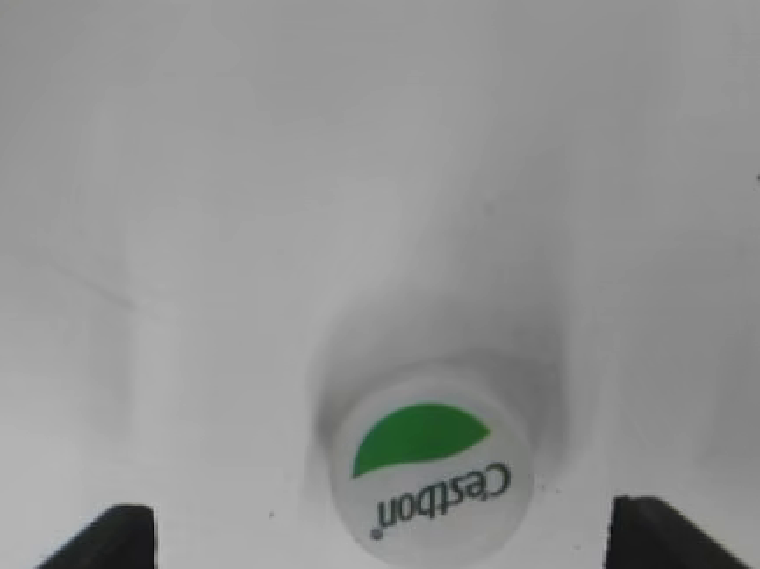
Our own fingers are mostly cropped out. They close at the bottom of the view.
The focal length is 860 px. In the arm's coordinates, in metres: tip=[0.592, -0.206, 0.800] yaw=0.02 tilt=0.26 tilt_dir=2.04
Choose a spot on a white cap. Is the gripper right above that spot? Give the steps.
White cap: at (432, 471)
Where the gripper would land: (388, 548)
Offset right in the picture ≈ 0.006 m
Offset up in the picture ≈ 0.012 m
Picture right, in the arm's axes = (cos(yaw), sin(yaw)) = (cos(0.02), sin(0.02)) = (1.000, 0.020)
Picture up, in the arm's axes = (-sin(yaw), cos(yaw)) = (-0.020, 1.000)
Move = offset right × picture right + offset up × picture up = 0.006 × (1.000, 0.020) + 0.012 × (-0.020, 1.000) = (0.006, 0.012) m
Goal = tip + move = (0.592, -0.206) + (0.006, 0.012) = (0.598, -0.194) m
Distance to move = √(0.006² + 0.012²) = 0.013 m
Lined up (within 0.02 m)? 0.013 < 0.02, so yes
